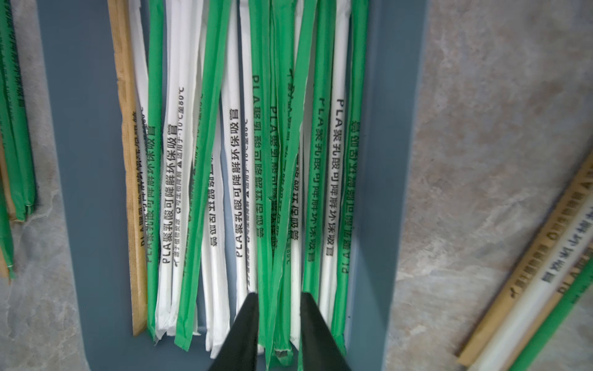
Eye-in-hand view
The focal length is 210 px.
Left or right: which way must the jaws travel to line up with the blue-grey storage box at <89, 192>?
left
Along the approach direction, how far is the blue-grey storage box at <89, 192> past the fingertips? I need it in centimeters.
5.4
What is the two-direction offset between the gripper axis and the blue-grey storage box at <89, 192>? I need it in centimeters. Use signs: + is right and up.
(-12.9, 2.5)
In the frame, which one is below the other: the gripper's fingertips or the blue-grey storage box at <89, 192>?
the gripper's fingertips
